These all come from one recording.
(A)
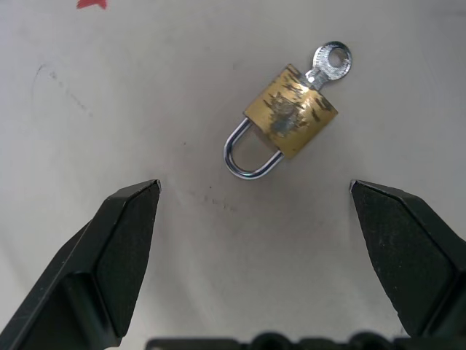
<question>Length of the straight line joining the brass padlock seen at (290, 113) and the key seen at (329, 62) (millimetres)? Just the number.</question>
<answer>23</answer>
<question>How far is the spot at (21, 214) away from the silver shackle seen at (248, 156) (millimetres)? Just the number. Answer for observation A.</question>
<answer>98</answer>
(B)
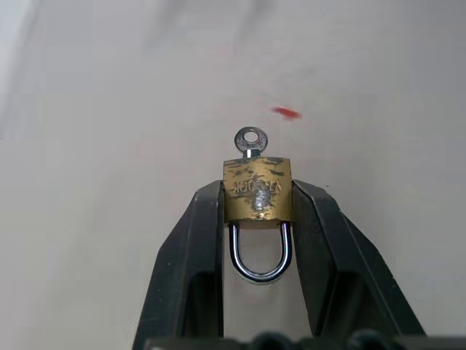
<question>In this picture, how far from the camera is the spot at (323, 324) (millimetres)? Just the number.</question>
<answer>69</answer>
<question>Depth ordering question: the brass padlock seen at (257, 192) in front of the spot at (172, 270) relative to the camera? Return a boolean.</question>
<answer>false</answer>
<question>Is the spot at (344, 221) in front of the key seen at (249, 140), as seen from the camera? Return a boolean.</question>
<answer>true</answer>
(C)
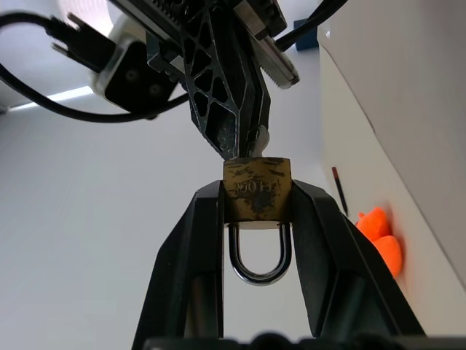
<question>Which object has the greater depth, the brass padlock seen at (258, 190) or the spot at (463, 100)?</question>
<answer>spot at (463, 100)</answer>
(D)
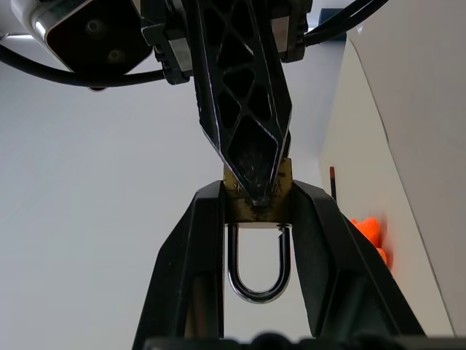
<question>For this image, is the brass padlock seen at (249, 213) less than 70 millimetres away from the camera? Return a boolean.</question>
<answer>false</answer>
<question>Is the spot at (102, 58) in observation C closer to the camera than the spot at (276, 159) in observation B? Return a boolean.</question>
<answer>false</answer>
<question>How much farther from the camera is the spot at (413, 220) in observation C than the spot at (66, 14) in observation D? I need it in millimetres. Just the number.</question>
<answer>185</answer>
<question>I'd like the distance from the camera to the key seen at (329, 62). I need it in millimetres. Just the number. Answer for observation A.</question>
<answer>98</answer>
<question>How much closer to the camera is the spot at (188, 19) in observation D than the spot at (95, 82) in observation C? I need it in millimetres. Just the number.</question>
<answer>76</answer>
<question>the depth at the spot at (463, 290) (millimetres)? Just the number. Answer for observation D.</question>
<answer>209</answer>
